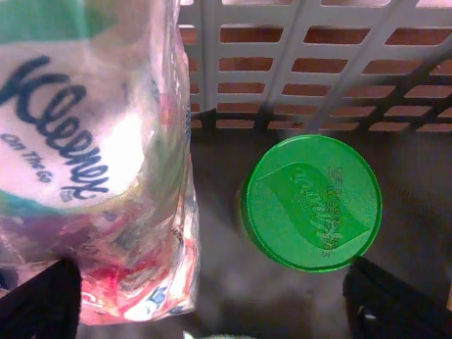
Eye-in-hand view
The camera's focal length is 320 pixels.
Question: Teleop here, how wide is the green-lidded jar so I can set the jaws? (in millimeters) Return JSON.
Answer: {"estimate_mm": 63}

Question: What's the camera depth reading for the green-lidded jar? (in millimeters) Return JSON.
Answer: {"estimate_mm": 147}

